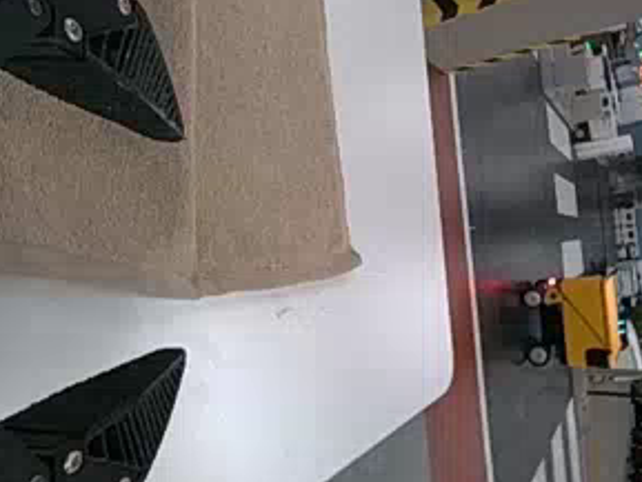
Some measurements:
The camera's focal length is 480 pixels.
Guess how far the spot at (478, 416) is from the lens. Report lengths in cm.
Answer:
Roughly 305.3 cm.
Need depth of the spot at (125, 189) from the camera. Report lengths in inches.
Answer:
Roughly 10.3 in.
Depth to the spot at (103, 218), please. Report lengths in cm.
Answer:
Roughly 25.2 cm.
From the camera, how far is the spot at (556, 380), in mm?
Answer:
Roughly 5037 mm.
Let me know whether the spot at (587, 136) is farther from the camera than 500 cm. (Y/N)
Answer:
Y.
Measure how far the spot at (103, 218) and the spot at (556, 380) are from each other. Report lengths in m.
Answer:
Roughly 5.700 m.
